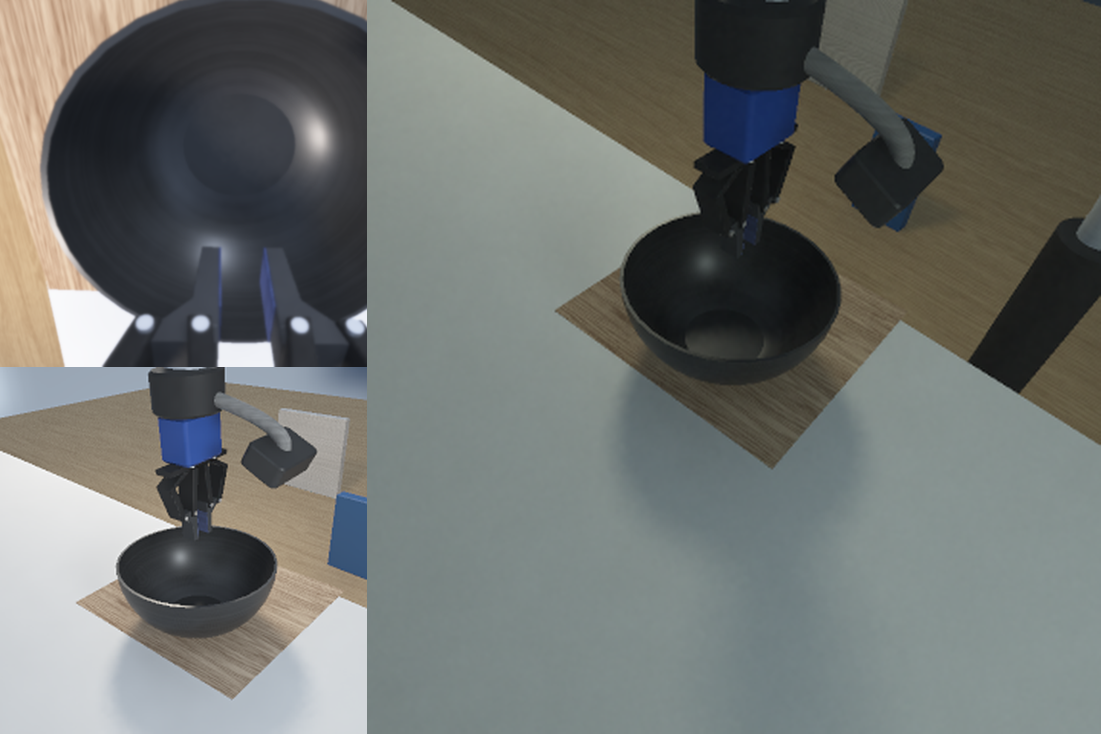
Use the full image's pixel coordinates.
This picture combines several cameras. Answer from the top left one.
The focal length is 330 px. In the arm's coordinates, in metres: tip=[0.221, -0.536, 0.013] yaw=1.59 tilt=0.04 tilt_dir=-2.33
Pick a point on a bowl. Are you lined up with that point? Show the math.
Bowl: at (247, 157)
Spot straight below the gripper: (236, 145)
Gap right in the image ≈ 0.009 m
Gap up in the image ≈ -0.009 m
Image right, in the arm's axes = (cos(yaw), sin(yaw)) = (cos(1.59), sin(1.59)) = (-0.019, 1.000)
Image up, in the arm's axes = (-sin(yaw), cos(yaw)) = (-1.000, -0.019)
Move = gap right × image right + gap up × image up = 0.009 × (-0.019, 1.000) + (-0.009) × (-1.000, -0.019) = (0.009, 0.009) m
Goal = tip + move = (0.221, -0.536) + (0.009, 0.009) = (0.230, -0.527) m
Distance to move = √(0.009² + 0.009²) = 0.013 m
Lined up (within 0.02 m)? 0.013 < 0.02, so yes
